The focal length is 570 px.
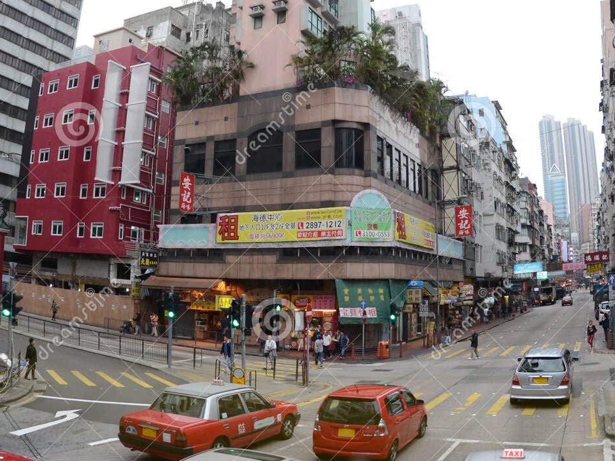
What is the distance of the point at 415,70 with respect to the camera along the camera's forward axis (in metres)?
45.3

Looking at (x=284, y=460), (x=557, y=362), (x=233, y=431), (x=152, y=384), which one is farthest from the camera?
(x=152, y=384)

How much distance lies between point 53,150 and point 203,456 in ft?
172

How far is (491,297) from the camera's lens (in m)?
57.4

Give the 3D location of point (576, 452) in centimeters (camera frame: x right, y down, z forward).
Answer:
(560, 465, 1118)

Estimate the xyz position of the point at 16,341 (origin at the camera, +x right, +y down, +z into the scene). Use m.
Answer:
(-15.17, 5.88, 31.80)

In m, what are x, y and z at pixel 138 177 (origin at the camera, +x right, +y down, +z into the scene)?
(-14.06, -4.46, 49.98)

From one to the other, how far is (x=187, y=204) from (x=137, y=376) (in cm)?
1688

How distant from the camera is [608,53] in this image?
57559mm

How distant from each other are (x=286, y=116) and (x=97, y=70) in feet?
82.0

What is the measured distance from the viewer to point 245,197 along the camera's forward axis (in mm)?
38224

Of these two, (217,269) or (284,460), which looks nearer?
(284,460)

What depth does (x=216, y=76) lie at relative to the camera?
41.6 meters

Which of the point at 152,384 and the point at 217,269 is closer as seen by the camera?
the point at 152,384

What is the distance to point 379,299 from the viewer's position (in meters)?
34.1

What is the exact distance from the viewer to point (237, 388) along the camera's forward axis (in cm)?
1277

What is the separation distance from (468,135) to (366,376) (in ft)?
133

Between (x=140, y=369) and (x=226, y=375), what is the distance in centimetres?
404

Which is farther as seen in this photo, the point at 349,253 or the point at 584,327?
the point at 584,327

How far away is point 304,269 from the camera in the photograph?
35.0m

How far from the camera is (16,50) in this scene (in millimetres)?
72147

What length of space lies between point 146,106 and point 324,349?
2879 cm

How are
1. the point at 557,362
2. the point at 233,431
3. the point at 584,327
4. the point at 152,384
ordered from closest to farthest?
the point at 233,431
the point at 557,362
the point at 152,384
the point at 584,327
